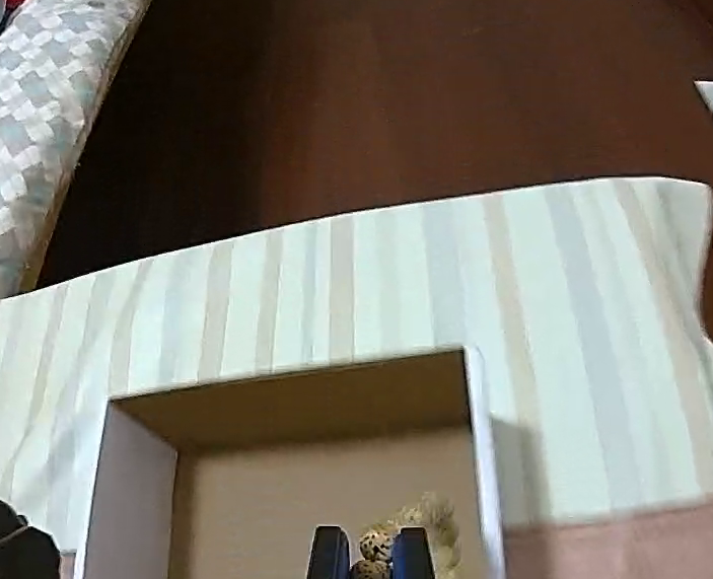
From the camera's point of view, which is nearer: the box at pixel (131, 508) or pixel (378, 289)?

the box at pixel (131, 508)

So how far away from us is pixel (189, 110) in this picture?

139.1 cm

Work out which of pixel (654, 462) and pixel (47, 529) is closer to the camera.

pixel (654, 462)

which is nearer, pixel (376, 413) or pixel (700, 58)

pixel (376, 413)

What depth would a depth sensor at the camera report for pixel (560, 79)?

113.6 cm

What is the true 3D distance from pixel (654, 462) to pixel (378, 289)?

18.4 cm

